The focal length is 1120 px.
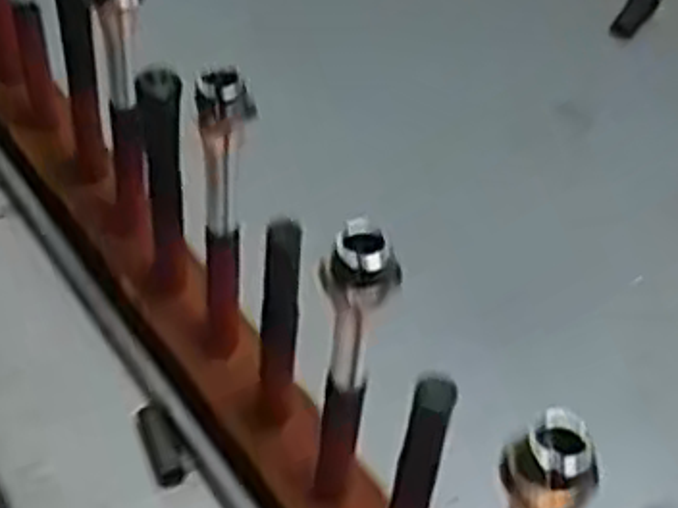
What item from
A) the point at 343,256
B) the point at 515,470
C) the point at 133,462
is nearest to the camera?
the point at 515,470

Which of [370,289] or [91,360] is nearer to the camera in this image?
[370,289]

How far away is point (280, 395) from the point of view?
0.522m

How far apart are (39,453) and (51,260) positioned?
0.145m

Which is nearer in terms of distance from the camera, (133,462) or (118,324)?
(133,462)

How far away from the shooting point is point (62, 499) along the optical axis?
0.516 meters

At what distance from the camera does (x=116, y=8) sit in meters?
0.517

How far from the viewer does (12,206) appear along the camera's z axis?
68.6cm

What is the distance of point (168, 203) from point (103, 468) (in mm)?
144

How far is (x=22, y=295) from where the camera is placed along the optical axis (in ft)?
2.071

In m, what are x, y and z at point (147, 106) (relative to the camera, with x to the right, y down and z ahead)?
(-0.095, -0.073, 0.554)

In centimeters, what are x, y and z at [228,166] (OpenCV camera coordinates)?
(-4.6, -3.6, 46.4)

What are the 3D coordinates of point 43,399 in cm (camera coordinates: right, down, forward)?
(-15.2, 7.5, 56.4)

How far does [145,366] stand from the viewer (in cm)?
58.4

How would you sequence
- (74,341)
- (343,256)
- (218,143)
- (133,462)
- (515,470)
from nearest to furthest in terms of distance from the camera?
(515,470)
(343,256)
(218,143)
(133,462)
(74,341)

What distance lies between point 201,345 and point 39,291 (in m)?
0.120

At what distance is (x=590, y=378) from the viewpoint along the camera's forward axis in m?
0.698

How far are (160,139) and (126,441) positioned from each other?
0.152 m

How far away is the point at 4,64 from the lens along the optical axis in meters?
0.741

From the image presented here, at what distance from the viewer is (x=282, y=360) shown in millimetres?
507

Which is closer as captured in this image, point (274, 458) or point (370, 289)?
point (370, 289)

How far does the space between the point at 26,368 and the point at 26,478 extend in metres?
0.079

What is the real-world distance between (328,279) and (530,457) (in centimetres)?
10.2
